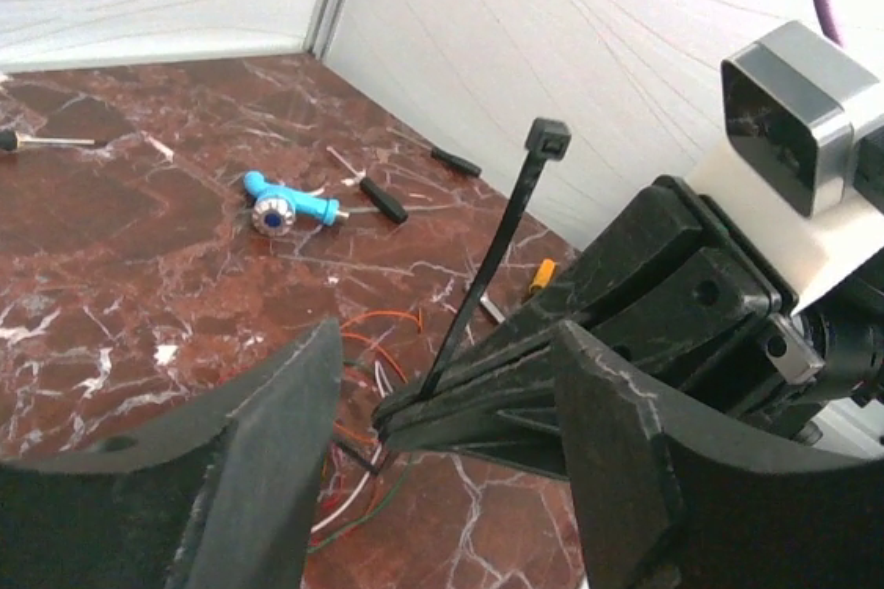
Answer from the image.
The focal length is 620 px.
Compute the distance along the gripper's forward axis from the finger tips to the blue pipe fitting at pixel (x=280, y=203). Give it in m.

0.311

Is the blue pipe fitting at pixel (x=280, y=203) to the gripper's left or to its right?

left

